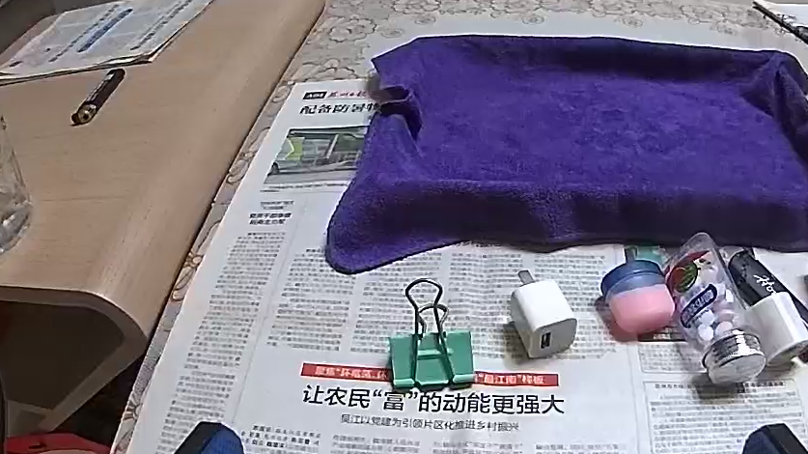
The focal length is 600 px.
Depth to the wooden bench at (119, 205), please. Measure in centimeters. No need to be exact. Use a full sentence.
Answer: The wooden bench at (119, 205) is at a depth of 33 cm.
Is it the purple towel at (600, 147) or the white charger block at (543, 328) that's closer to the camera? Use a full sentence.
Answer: Between the white charger block at (543, 328) and the purple towel at (600, 147), the nearer to the camera turns out to be the white charger block.
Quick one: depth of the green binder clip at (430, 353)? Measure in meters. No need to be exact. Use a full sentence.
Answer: Along the camera's viewing axis, the green binder clip at (430, 353) is 0.29 m out.
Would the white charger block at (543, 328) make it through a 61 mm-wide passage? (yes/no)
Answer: yes
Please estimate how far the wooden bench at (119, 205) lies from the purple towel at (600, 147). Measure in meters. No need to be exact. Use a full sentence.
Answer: The wooden bench at (119, 205) and the purple towel at (600, 147) sit about 0.34 m from each other.
